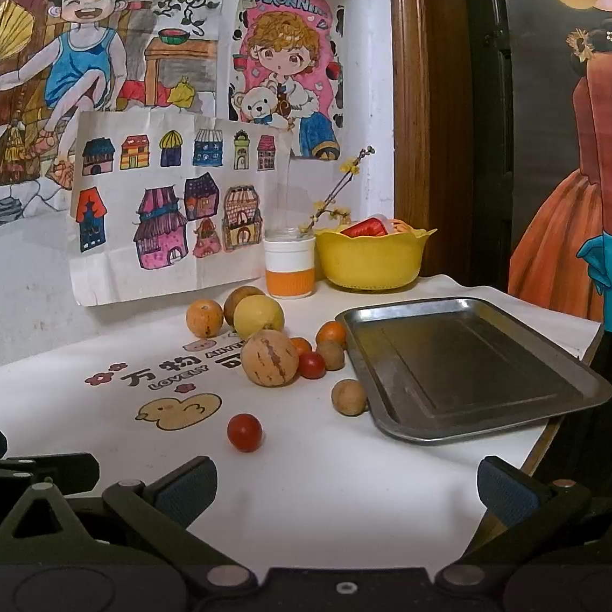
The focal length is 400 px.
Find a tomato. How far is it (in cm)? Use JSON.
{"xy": [244, 432], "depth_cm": 24.9}
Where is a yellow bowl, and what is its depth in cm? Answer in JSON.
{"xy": [370, 259], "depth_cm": 61.0}
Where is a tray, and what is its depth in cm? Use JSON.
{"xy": [466, 364], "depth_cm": 38.3}
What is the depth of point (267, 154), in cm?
58.5
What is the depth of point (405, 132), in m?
0.689
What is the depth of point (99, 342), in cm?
44.0
